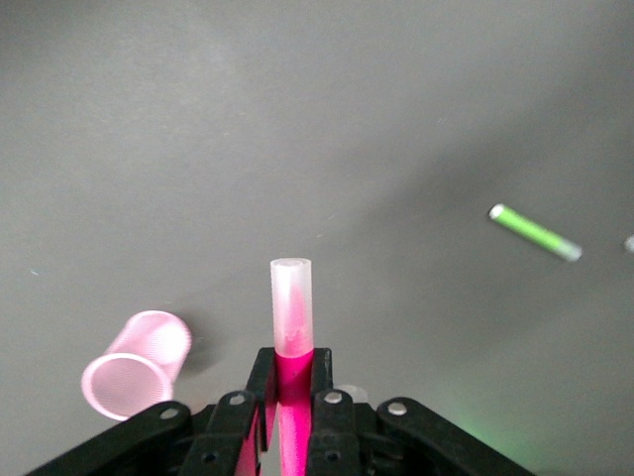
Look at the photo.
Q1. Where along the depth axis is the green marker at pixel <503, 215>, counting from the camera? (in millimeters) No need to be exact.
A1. 453 mm.

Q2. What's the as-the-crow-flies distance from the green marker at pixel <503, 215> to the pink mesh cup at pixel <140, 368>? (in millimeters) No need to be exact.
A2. 480 mm.

